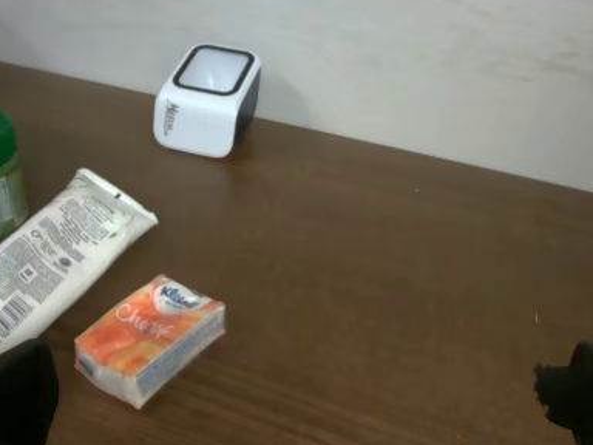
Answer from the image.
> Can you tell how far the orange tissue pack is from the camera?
0.283 m
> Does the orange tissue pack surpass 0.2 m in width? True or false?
False
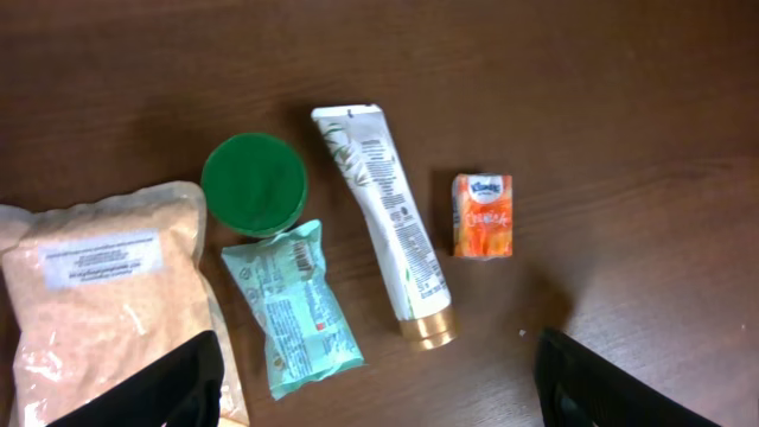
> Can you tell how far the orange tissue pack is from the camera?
0.349 m
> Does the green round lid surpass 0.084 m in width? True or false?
False
